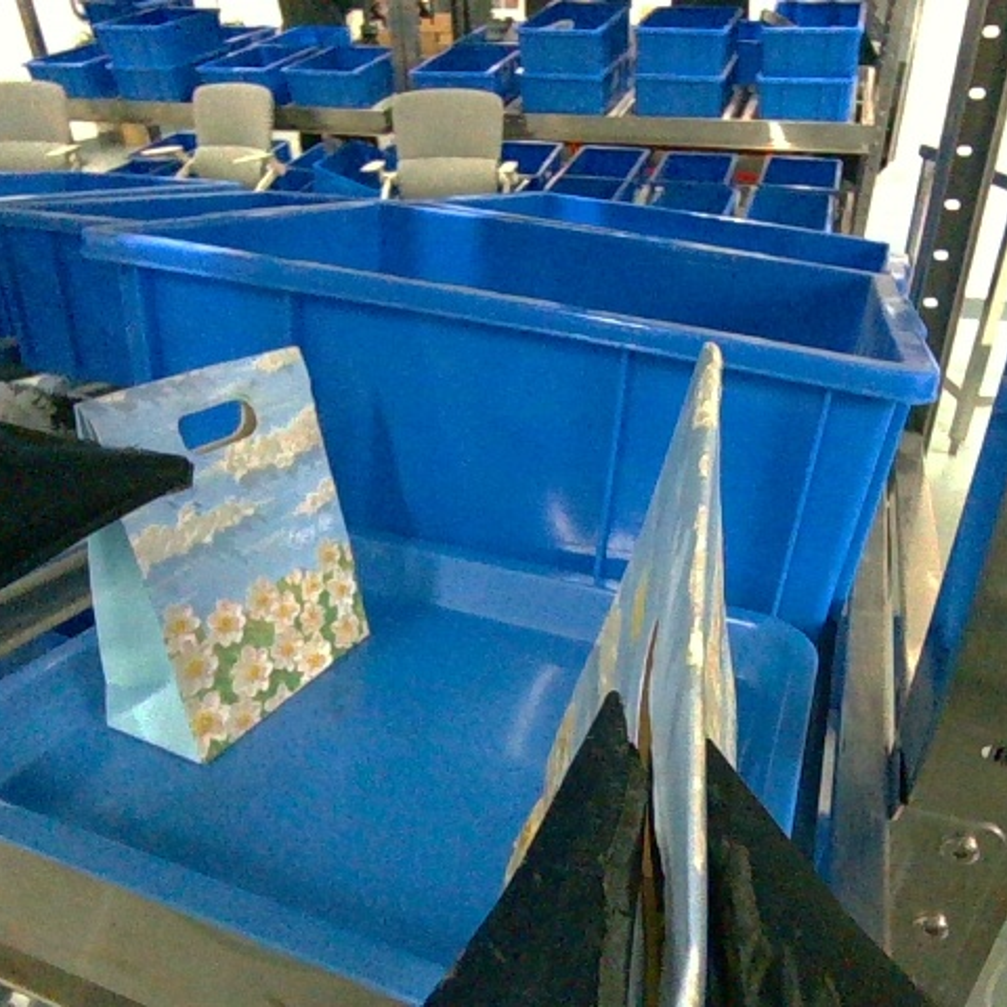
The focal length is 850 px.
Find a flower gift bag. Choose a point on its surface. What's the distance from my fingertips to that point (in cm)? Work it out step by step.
Where the fingertips would meet: pixel (642, 711), depth ≈ 10.1 cm
Flower gift bag: pixel (227, 556), depth ≈ 35.9 cm
Ahead = object depth - fingertip depth = 35.9 - 10.1 = 25.8 cm
Right of the fingertips ≈ -15.4 cm
Down from the fingertips ≈ -0.7 cm
Distance = sqrt(ahead^2 + right^2 + down^2) = sqrt(25.8^2 + (-15.4)^2 + (-0.7)^2) = 30.1 cm
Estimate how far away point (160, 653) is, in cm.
35.1
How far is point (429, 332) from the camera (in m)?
0.443
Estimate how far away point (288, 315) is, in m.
0.460
